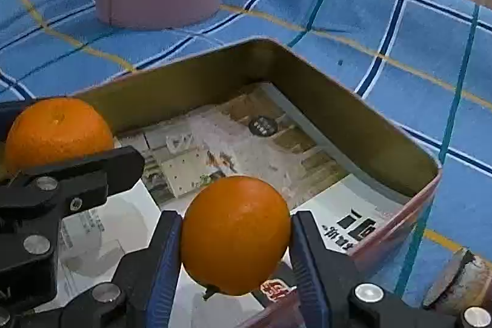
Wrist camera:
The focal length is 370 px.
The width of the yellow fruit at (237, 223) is 32 mm.
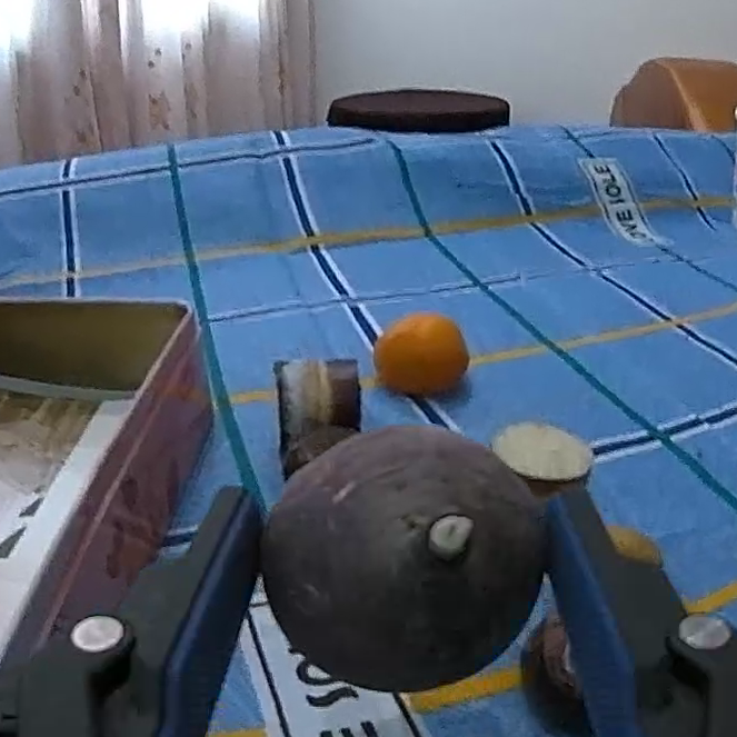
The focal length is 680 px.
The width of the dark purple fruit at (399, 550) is 47 mm.
